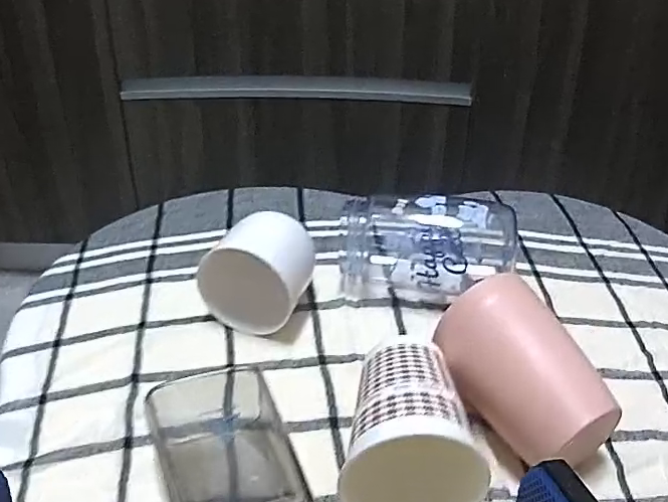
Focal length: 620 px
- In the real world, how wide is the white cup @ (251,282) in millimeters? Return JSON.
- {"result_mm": 62}
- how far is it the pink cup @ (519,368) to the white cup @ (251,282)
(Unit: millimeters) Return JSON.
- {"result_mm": 177}
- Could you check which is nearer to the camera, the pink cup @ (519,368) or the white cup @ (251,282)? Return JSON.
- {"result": "pink cup"}
